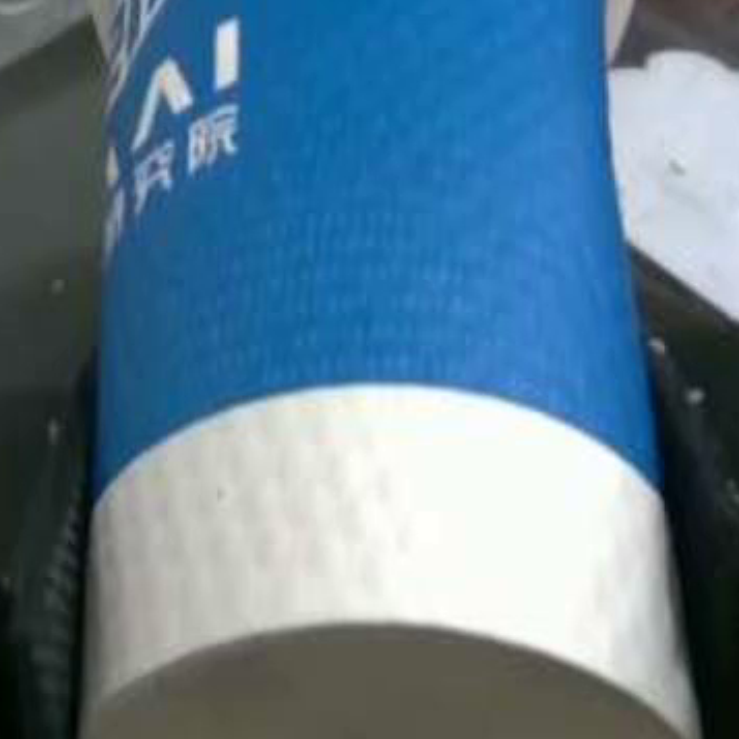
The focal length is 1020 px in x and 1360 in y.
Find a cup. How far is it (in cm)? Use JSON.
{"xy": [388, 704], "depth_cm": 8.4}
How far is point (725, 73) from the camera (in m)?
0.234
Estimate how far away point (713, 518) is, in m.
0.090
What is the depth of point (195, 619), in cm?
8.3
